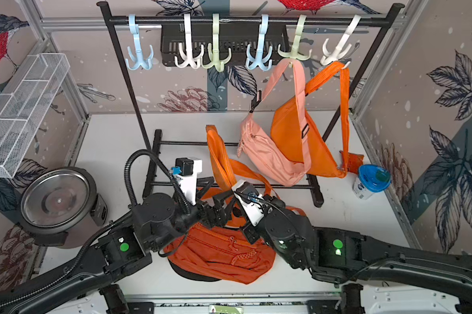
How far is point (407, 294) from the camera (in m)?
0.565
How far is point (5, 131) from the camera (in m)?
0.752
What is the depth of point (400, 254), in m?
0.460
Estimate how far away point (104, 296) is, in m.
0.646
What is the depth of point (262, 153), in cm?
93.9
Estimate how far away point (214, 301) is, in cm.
77.7
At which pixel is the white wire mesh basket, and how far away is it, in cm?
(25, 105), 82.5 cm
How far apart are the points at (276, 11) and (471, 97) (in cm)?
58.1
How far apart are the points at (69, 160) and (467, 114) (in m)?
1.276
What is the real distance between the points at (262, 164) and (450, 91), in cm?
53.9
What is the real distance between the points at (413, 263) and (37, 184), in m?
0.888
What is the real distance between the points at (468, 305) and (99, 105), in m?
1.261
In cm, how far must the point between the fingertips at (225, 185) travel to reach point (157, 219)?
21.7
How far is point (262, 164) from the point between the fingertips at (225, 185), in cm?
32.4
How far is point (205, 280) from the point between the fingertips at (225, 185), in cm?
32.9
